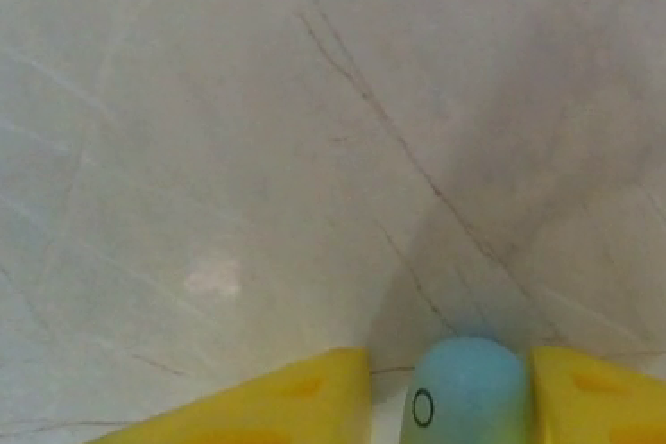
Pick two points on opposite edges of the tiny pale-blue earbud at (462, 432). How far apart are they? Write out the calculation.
True span ~ 1.5 cm
Edge pixels: (401, 432), (529, 432)
Span in pixels = 529 - 401 = 128 px
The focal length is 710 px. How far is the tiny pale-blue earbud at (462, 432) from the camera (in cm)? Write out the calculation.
Distance from the camera = focal length * true span / span in pixels = 710 * 1.5 / 128 = 8.3 cm
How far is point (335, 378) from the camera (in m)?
0.080
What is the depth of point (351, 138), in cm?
8.2
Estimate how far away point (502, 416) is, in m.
0.081
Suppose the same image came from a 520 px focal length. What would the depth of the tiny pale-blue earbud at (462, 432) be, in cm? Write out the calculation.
Distance from the camera = focal length * true span / span in pixels = 520 * 1.5 / 128 = 6.1 cm
